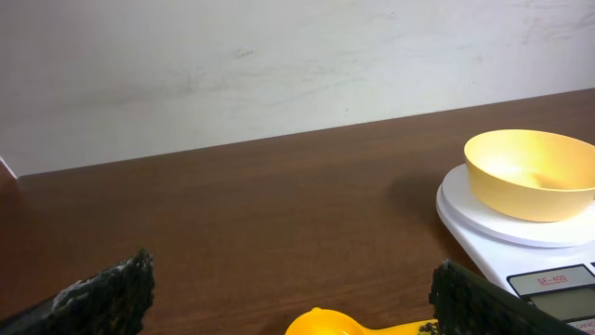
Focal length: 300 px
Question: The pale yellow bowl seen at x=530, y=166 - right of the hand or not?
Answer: Yes

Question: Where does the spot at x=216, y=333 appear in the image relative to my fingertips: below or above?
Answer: Below

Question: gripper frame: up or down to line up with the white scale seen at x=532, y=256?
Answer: Down

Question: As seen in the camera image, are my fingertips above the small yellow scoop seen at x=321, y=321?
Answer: Yes

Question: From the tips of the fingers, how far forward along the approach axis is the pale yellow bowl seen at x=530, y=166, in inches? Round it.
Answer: 9 inches

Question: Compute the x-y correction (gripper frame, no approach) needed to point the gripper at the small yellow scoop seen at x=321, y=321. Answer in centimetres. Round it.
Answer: Right by 2 centimetres; down by 14 centimetres

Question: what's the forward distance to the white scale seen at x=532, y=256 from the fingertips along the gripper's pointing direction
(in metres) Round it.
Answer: 0.13 metres

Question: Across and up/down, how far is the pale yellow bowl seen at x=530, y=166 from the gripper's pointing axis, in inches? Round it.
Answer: Right by 10 inches; down by 3 inches

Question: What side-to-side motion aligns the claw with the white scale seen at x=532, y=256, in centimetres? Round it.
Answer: Right by 21 centimetres

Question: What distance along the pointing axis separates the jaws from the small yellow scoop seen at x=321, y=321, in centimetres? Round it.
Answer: 9 centimetres

